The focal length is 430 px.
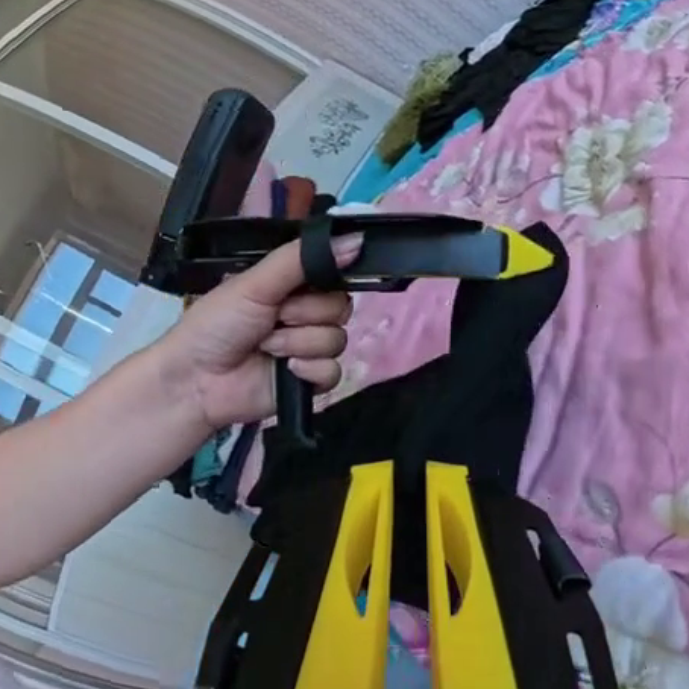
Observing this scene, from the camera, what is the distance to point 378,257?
0.571 feet

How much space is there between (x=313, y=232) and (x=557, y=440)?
16.3 cm

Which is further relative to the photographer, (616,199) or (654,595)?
(616,199)

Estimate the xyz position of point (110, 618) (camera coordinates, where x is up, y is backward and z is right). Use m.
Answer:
(-0.837, -1.118, -0.828)

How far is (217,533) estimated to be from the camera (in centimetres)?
133.7

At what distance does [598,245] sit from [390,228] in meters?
0.17

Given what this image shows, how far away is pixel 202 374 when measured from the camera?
210 millimetres

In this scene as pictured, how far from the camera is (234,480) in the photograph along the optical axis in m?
0.80

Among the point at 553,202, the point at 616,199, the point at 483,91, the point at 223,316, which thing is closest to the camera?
the point at 223,316

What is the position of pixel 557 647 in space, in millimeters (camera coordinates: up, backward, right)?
(-49, -52, 35)

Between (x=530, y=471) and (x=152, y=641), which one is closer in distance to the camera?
(x=530, y=471)

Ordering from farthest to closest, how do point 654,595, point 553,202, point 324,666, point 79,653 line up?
point 79,653, point 553,202, point 654,595, point 324,666

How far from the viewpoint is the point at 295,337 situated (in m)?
0.20

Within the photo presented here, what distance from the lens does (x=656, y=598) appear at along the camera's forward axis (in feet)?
0.37

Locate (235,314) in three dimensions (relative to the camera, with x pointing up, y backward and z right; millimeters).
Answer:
(14, -190, -48)

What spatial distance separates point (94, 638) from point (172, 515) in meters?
0.52

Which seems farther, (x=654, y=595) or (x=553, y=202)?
(x=553, y=202)

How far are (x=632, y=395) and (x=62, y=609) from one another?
5.267ft

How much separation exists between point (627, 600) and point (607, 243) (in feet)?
0.73

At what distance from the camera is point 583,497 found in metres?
0.17

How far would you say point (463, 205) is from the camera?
0.55 meters

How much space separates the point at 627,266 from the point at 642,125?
185 millimetres

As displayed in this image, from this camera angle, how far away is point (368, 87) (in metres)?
1.75
